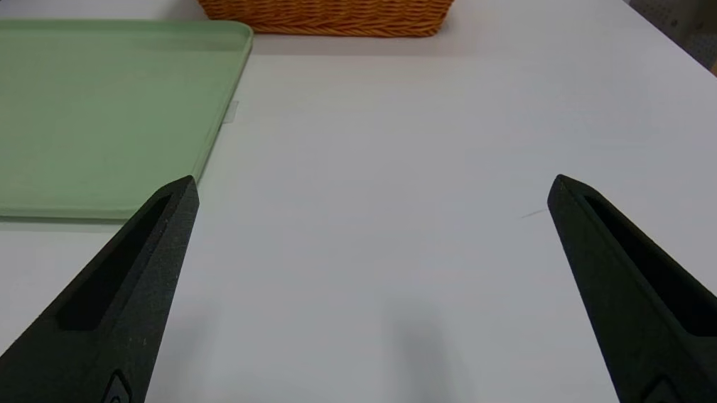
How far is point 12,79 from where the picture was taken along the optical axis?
36.6 centimetres

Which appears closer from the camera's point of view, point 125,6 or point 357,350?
point 357,350

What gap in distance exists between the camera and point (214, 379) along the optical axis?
0.619ft

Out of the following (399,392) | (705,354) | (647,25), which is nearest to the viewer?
(705,354)

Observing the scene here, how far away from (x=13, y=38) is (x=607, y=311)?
21.04 inches

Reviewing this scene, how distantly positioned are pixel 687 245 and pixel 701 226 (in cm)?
2.1

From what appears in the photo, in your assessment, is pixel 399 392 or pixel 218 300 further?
pixel 218 300

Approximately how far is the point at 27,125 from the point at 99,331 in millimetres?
325

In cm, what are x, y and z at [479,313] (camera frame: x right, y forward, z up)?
(5.6, 21.9, -5.3)

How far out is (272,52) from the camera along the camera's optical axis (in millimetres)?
418

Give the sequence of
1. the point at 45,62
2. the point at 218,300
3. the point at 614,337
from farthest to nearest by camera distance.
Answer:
the point at 45,62, the point at 218,300, the point at 614,337

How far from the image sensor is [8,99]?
342 mm

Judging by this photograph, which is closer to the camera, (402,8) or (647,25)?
(402,8)

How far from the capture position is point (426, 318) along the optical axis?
216mm

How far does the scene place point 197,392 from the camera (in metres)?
0.18

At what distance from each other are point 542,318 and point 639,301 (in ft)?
0.47

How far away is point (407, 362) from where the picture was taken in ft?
0.65

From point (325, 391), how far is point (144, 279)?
0.12 metres

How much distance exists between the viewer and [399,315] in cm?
21.7

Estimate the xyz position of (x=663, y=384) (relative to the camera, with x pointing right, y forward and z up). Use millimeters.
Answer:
(50, 78, -30)

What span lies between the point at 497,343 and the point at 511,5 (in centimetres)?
43.0

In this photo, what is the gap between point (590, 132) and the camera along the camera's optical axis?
1.102 ft

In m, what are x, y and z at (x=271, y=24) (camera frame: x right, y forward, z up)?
(-0.084, 0.438, 0.169)
